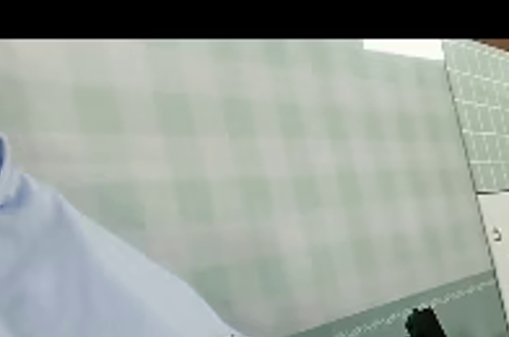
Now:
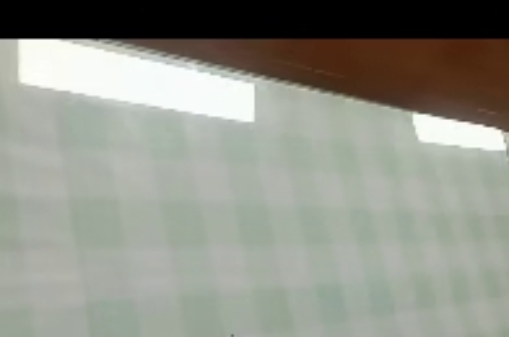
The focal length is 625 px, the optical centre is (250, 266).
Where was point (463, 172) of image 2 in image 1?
[396, 70]
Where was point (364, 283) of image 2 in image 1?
[293, 179]
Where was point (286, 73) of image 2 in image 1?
out of view
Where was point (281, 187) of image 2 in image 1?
[208, 77]
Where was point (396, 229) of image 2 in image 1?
[326, 125]
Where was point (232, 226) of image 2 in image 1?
[155, 116]
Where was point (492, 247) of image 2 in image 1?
[421, 147]
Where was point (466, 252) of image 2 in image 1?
[395, 151]
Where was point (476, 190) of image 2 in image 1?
[408, 89]
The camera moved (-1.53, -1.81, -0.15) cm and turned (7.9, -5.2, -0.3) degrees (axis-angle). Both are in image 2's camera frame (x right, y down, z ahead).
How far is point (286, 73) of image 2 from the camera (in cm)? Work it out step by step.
Match in image 1: out of view, so can't triangulate
Estimated depth ≈ 66.2 cm
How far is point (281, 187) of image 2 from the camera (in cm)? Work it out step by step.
Match in image 1: (208, 77)
Lens distortion: small
Without the rotation = (208, 77) rotated by (-7.9, 5.2, 0.3) degrees = (266, 168)
Parallax in y = 168 - 187 = -19 px
Pixels from centre = 168 - 266 = -98 px
Depth = (focal length × move down - pixels from centre × move ahead) / parallax = (625 × (-1.81) - (-98) × (-0.15)) / (-19) = (-1131.25 - 14.7) / (-19) = -1145.95 / (-19) = 60.3 cm
